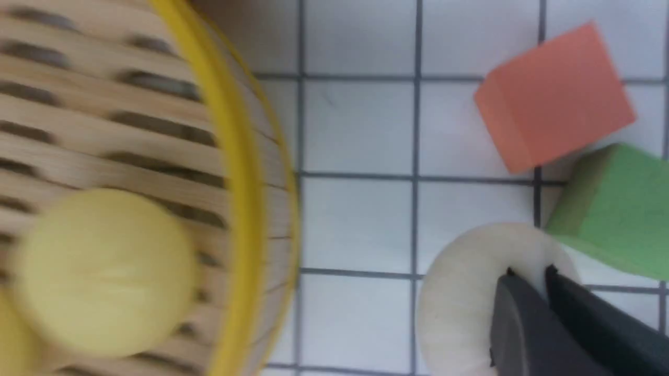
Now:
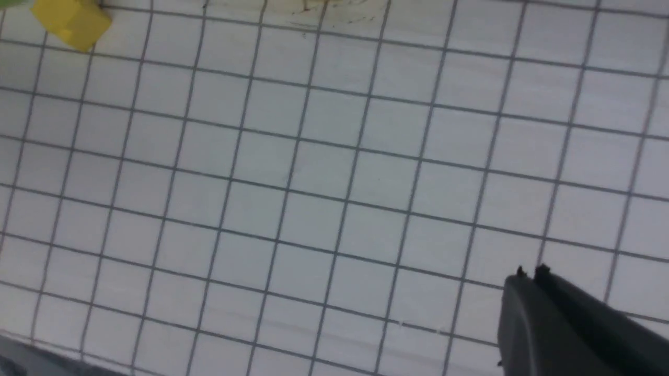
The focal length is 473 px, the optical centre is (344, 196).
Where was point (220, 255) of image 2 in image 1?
out of view
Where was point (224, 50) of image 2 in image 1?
out of view
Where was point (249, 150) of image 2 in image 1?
out of view
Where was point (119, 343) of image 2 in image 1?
out of view
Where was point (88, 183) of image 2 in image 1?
out of view
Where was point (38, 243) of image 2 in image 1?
out of view
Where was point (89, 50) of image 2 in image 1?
out of view
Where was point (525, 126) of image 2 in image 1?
out of view
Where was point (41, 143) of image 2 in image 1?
out of view
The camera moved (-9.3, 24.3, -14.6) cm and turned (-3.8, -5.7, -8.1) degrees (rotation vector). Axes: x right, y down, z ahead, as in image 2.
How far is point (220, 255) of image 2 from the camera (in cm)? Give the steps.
In image 1: out of view, so can't triangulate
Depth ≈ 38.7 cm
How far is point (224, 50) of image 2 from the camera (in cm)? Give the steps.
In image 1: out of view, so can't triangulate
Depth ≈ 38.8 cm
